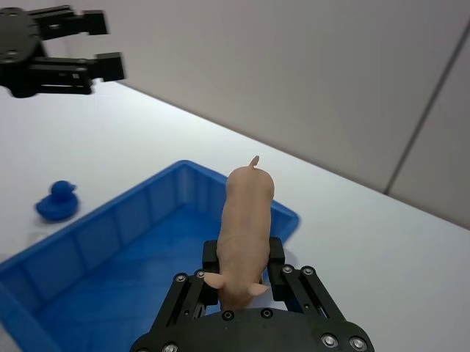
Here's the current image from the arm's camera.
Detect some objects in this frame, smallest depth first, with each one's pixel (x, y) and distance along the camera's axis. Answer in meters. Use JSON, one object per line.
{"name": "blue plastic bin", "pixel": [99, 283], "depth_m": 0.306}
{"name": "blue rubber duck", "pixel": [62, 203], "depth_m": 0.378}

